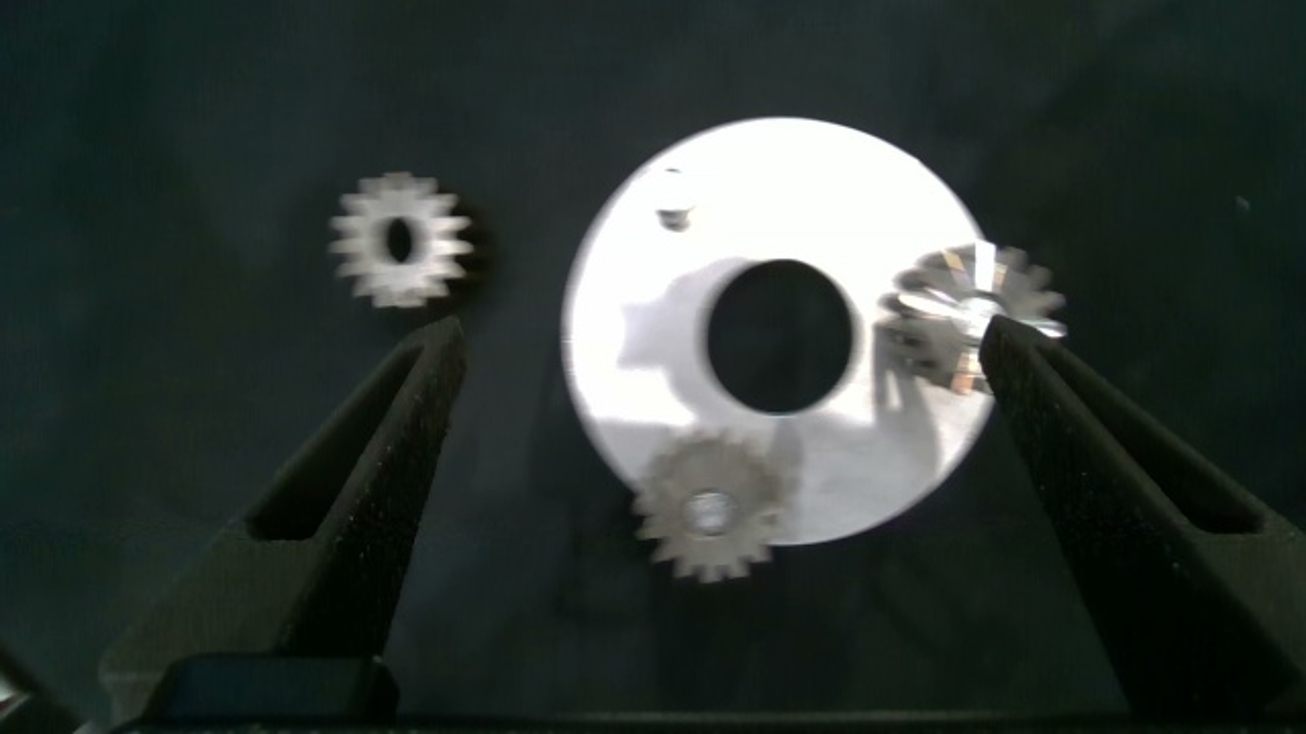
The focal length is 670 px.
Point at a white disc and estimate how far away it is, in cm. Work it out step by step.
Position in the image: (796, 190)
Edge pixels: (761, 121), (787, 542)
Size in pixels = sqrt((787 - 761)**2 + (542 - 121)**2) = 422 px
Actual size ~ 13.4 cm
Distance from the camera = focal length * actual size / size in pixels = 670 * 13.4 / 422 = 21.3 cm
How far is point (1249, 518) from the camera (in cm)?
7.7
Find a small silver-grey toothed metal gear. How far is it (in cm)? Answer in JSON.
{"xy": [972, 284], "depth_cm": 18.0}
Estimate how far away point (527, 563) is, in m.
0.233
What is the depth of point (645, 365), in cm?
21.4
